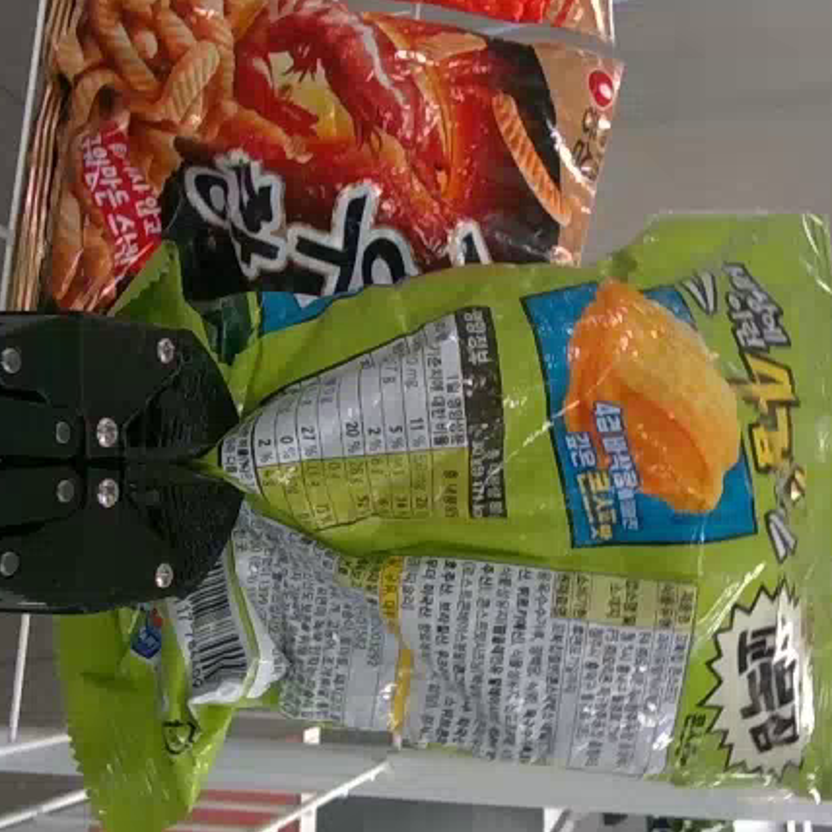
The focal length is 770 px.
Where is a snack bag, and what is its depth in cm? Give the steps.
Pixel: (317, 146)
Edges: (59, 153), (603, 153)
Apparent span = 603 - 59 = 544 px
Physical span: about 19.2 cm
Distance = focal length * physical span / apparent span = 770 * 19.2 / 544 = 27.2 cm
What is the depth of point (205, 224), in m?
0.27
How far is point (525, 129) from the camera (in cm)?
27.8
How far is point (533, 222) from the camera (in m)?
0.28
